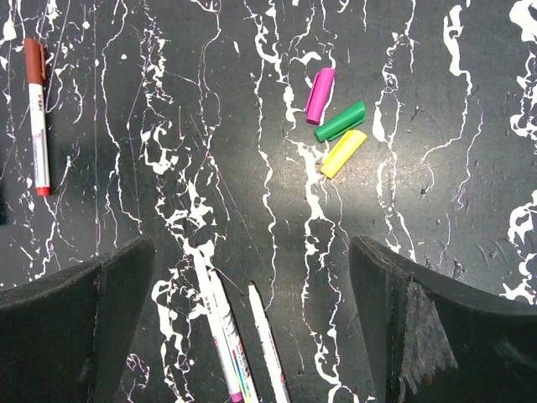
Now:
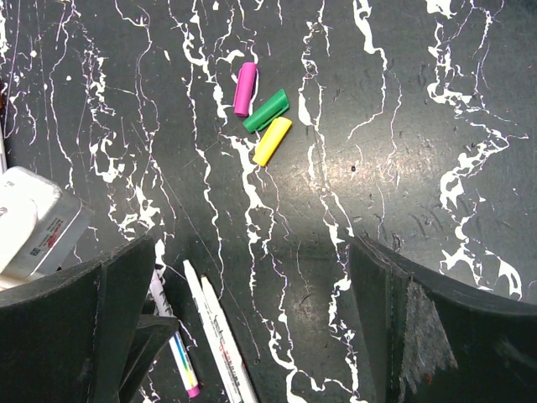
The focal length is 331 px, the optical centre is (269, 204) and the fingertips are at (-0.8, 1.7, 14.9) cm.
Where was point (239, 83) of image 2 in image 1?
[314, 88]
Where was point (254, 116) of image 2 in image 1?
[328, 125]
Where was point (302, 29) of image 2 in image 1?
[386, 40]
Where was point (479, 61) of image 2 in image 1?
out of view
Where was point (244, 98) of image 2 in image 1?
[318, 105]
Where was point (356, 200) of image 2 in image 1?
[422, 224]
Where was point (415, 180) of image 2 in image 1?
[485, 211]
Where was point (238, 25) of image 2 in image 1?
[318, 26]
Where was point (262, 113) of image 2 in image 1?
[336, 123]
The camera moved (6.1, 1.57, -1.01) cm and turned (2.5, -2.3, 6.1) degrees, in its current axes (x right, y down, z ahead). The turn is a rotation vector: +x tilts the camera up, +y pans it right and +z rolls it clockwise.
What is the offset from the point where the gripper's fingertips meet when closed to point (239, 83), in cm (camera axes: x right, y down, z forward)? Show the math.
Match in image 1: (314, 88)
Lens distortion: small
Without the rotation = (314, 88) rotated by (-2.5, 2.3, -6.1) degrees = (315, 99)
Shift in x = 315 - 239 = 76 px
Pixels from centre = 315 - 269 = 46 px
Depth = (focal length × move right - pixels from centre × move ahead) / shift = (331 × 6.1 - 46 × (-1.01)) / 76 = (2019.1 - (-46.46)) / 76 = 2065.56 / 76 = 27.2 cm
Right of the camera = (x - centre x) × depth / focal length = (239 - 269) × 27.2 / 331 = -2.5 cm
Down from the camera = (y - centre y) × depth / focal length = (83 - 204) × 27.2 / 331 = -9.9 cm
From the fingertips = (right, down, depth) - fingertips = (-2.5, -9.9, 27.2) - (-0.8, 1.7, 14.9) = (-1.7, -11.6, 12.3) cm
Between the fingers? no
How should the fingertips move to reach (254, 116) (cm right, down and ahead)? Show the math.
Match in image 1: (328, 125)
Lens distortion: small
Without the rotation = (328, 125) rotated by (-2.5, 2.3, -6.1) degrees = (333, 133)
Shift in x = 333 - 254 = 79 px
Pixels from centre = 333 - 269 = 64 px
Depth = (focal length × move right - pixels from centre × move ahead) / shift = (331 × 6.1 - 64 × (-1.01)) / 79 = (2019.1 - (-64.64)) / 79 = 2083.74 / 79 = 26.4 cm
Right of the camera = (x - centre x) × depth / focal length = (254 - 269) × 26.4 / 331 = -1.2 cm
Down from the camera = (y - centre y) × depth / focal length = (116 - 204) × 26.4 / 331 = -7.0 cm
From the fingertips = (right, down, depth) - fingertips = (-1.2, -7.0, 26.4) - (-0.8, 1.7, 14.9) = (-0.4, -8.7, 11.5) cm
Between the fingers? no
